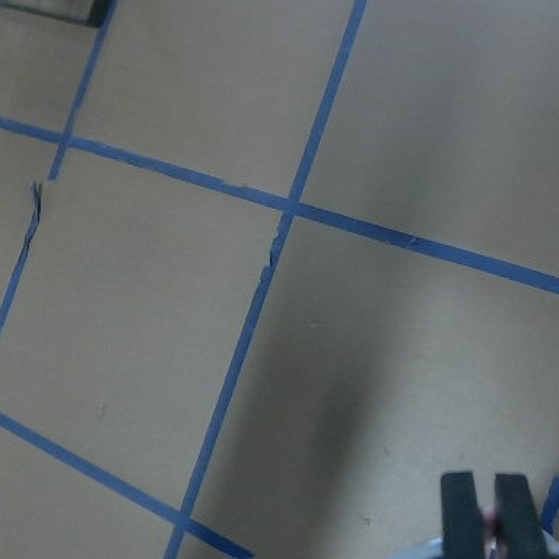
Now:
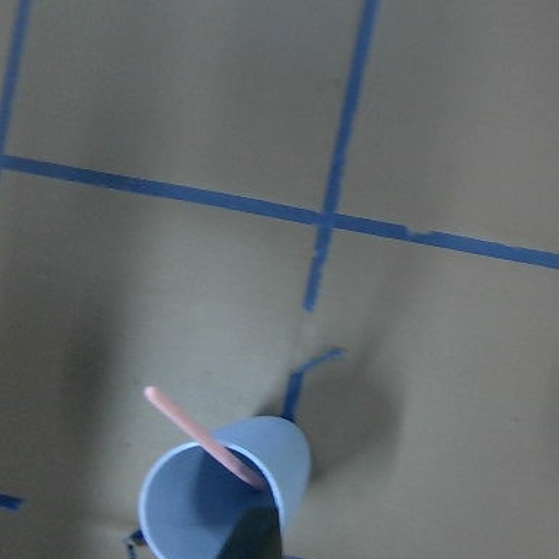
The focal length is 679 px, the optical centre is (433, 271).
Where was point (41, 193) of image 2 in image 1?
[326, 243]
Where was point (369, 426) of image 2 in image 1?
out of view
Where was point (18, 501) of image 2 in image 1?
[247, 554]
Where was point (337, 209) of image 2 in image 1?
out of view
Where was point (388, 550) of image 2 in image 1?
out of view
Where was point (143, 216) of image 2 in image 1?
[420, 278]
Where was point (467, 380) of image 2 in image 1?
out of view
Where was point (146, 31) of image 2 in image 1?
[451, 93]
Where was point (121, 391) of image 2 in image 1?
[368, 459]
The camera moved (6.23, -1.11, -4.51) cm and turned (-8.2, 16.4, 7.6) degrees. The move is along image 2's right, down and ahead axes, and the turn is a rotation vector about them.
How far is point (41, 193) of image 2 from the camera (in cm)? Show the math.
Match in image 1: (326, 243)
Lens distortion: small
With the camera's turn undone = (326, 243) rotated by (8.2, -16.4, -7.6) degrees = (98, 167)
Parallax in x = 98 − 41 = 57 px
Pixels from centre = 98 − 433 = -335 px
Depth = (focal length × move right − pixels from centre × move ahead) ÷ parallax = (679 × 6.23 − (-335) × (-4.51)) ÷ 57 = (4230.17 − 1510.85) ÷ 57 = 2719.32 ÷ 57 = 47.7 cm
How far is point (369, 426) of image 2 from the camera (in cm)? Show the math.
Match in image 1: out of view, so can't triangulate
Depth by eye ≈ 46.3 cm
